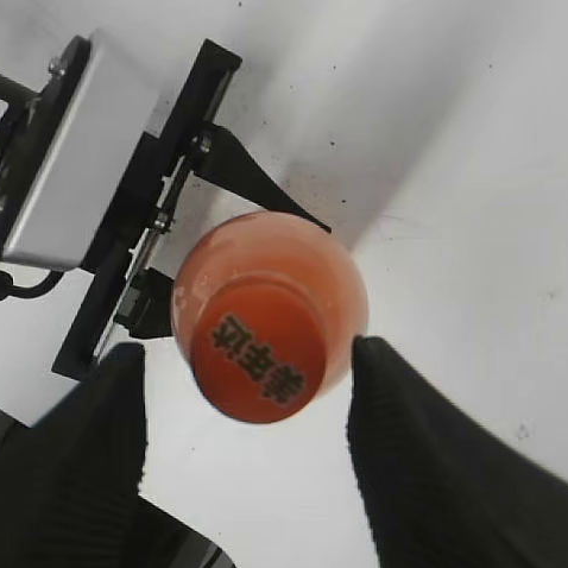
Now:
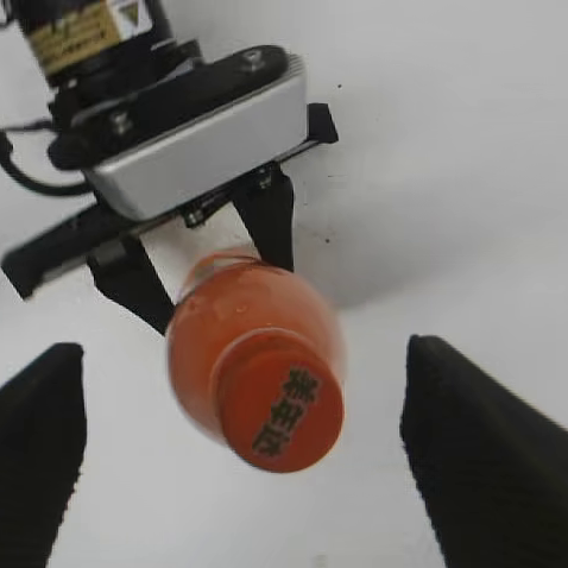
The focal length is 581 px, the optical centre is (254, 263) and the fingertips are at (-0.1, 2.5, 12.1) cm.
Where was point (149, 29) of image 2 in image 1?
[6, 107]
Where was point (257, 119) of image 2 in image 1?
[96, 106]
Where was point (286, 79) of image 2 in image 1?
[93, 55]
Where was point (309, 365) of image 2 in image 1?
[267, 294]
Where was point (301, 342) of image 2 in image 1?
[260, 276]
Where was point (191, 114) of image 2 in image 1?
[45, 151]
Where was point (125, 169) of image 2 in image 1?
[20, 238]
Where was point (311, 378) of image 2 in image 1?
[268, 306]
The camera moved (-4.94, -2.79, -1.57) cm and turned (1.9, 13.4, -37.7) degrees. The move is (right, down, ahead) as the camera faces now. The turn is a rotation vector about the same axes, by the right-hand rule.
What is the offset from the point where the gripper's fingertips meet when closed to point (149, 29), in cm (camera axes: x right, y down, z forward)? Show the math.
In image 1: (6, 107)
Lens distortion: small
Corrected for the turn = (6, 107) rotated by (-1.9, -13.4, 37.7) degrees = (5, -65)
Shift in x = 5 − 149 = -144 px
Pixels from centre = 5 − 254 = -249 px
Depth = (focal length × move right − pixels from centre × move ahead) / shift = (581 × (-4.94) − (-249) × (-1.57)) / (-144) = (-2870.14 − 390.93) / (-144) = -3261.07 / (-144) = 22.6 cm
Right of the camera = (x − centre x) × depth / focal length = (149 − 254) × 22.6 / 581 = -4.1 cm
Down from the camera = (y − centre y) × depth / focal length = (29 − 263) × 22.6 / 581 = -9.1 cm
From the fingertips = (right, down, depth) − fingertips = (-4.1, -9.1, 22.6) − (-0.1, 2.5, 12.1) = (-4.0, -11.6, 10.5) cm
Would the fingertips close on that exact spot? no
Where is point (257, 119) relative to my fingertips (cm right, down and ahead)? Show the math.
In image 1: (96, 106)
Lens distortion: small
Corrected for the turn = (96, 106) rotated by (-1.9, -13.4, 37.7) degrees = (87, 3)
Shift in x = 87 − 257 = -170 px
Pixels from centre = 87 − 254 = -167 px
Depth = (focal length × move right − pixels from centre × move ahead) / shift = (581 × (-4.94) − (-167) × (-1.57)) / (-170) = (-2870.14 − 262.19) / (-170) = -3132.33 / (-170) = 18.4 cm
Right of the camera = (x − centre x) × depth / focal length = (257 − 254) × 18.4 / 581 = 0.1 cm
Down from the camera = (y − centre y) × depth / focal length = (119 − 263) × 18.4 / 581 = -4.6 cm
From the fingertips = (right, down, depth) − fingertips = (0.1, -4.6, 18.4) − (-0.1, 2.5, 12.1) = (0.2, -7.1, 6.3) cm
Would the fingertips close on that exact spot? no
